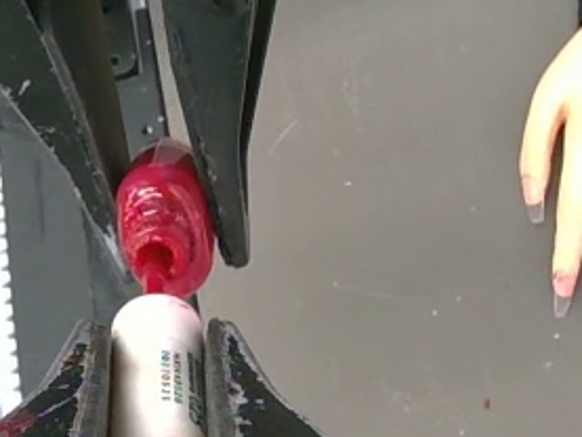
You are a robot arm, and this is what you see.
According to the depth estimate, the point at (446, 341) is 46.9 cm from the camera.
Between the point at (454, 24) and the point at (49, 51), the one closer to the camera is the point at (49, 51).
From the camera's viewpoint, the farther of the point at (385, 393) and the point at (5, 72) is the point at (385, 393).
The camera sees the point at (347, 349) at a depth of 47.3 cm.
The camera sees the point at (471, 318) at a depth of 47.1 cm.
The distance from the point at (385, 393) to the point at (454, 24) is 22.7 cm.
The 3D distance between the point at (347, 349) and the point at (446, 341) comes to 5.4 cm.
